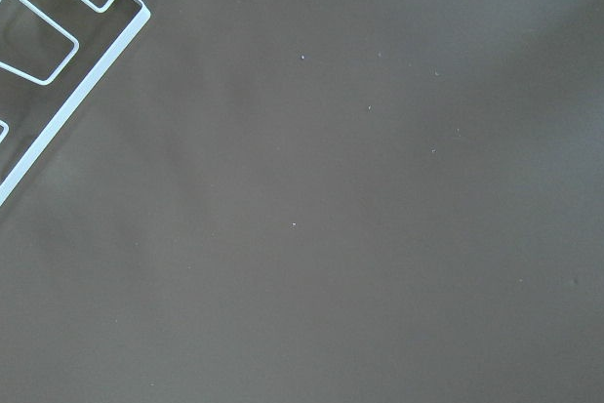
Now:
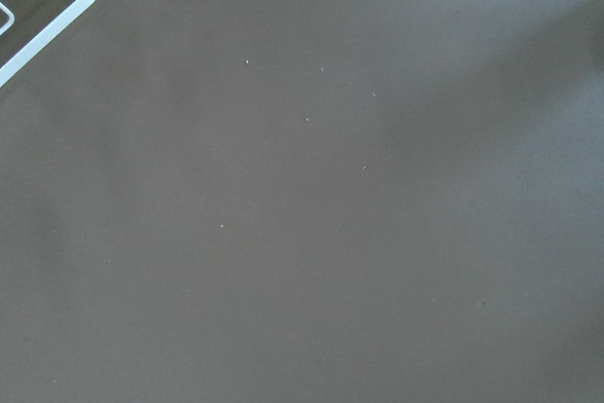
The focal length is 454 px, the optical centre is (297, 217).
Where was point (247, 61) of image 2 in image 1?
[302, 56]
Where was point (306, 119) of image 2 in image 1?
[368, 107]
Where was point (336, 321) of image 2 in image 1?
[418, 310]
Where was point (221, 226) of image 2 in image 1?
[293, 225]
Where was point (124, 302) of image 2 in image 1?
[208, 305]
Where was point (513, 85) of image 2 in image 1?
[589, 44]
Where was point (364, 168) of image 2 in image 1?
[433, 151]
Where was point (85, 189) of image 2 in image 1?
[160, 201]
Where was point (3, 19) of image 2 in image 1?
[69, 46]
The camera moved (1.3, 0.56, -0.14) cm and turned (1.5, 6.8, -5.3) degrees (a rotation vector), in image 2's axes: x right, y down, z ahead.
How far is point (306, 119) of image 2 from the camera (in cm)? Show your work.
Match in image 1: (368, 107)
Lens distortion: small
Without the rotation = (368, 107) rotated by (-1.5, -6.8, 5.3) degrees = (322, 125)
Disparity in x = 322 - 306 = 16 px
Pixels from centre = 322 - 297 = 25 px
Depth = (focal length · move right - pixels from centre · move ahead) / disparity = (454 · 1.3 - 25 · (-0.14)) / 16 = (590.2 - (-3.5)) / 16 = 593.7 / 16 = 37.1 cm
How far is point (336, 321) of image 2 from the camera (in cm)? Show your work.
Match in image 1: (418, 310)
Lens distortion: small
Without the rotation = (418, 310) rotated by (-1.5, -6.8, 5.3) degrees = (353, 328)
Disparity in x = 353 - 336 = 17 px
Pixels from centre = 353 - 297 = 56 px
Depth = (focal length · move right - pixels from centre · move ahead) / disparity = (454 · 1.3 - 56 · (-0.14)) / 17 = (590.2 - (-7.84)) / 17 = 598.04 / 17 = 35.2 cm
